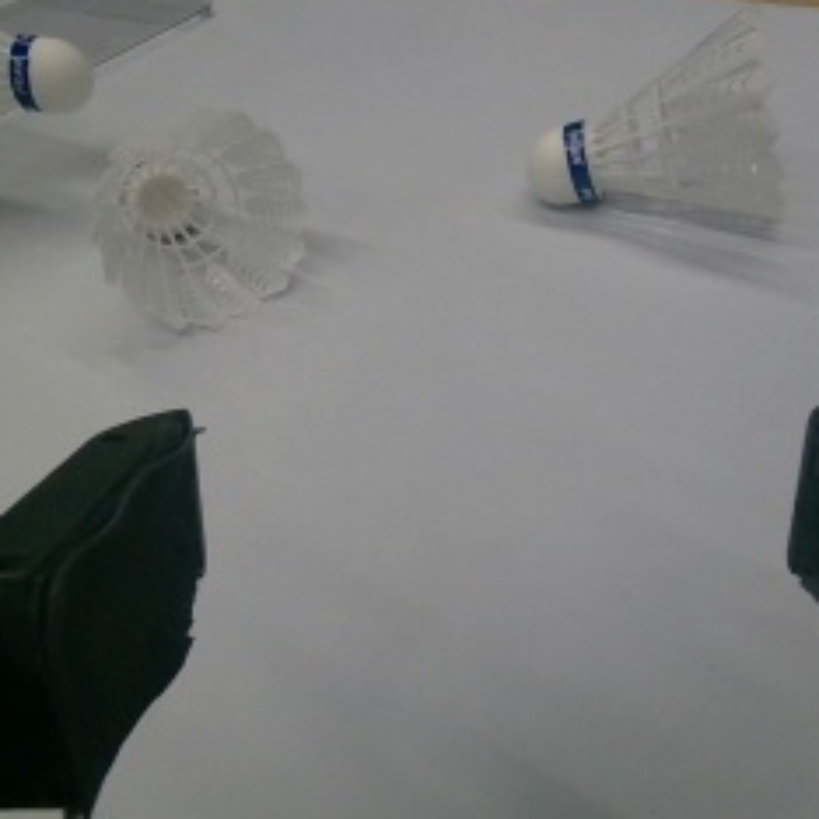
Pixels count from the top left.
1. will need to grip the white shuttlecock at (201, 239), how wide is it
The white shuttlecock at (201, 239): about 2.4 in.
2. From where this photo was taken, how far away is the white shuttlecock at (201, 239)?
About 8.8 in from the camera.
